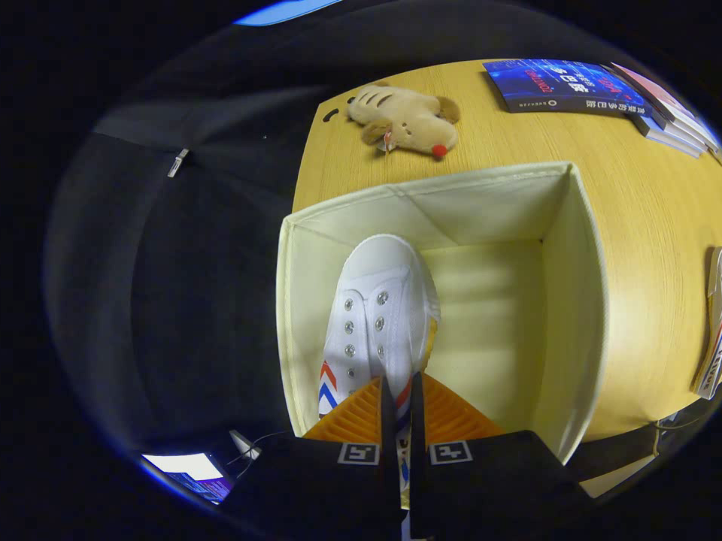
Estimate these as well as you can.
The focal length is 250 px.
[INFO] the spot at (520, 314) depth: 219 millimeters
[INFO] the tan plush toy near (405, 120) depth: 270 millimeters
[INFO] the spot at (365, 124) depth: 361 millimeters
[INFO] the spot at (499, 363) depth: 224 millimeters
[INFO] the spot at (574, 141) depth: 189 millimeters
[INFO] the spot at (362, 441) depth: 76 millimeters
